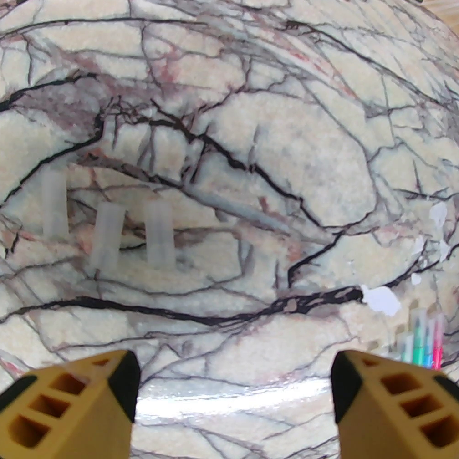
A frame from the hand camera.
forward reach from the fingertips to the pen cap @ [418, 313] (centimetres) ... 9
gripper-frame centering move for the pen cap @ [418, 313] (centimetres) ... 17 to the right and 10 down
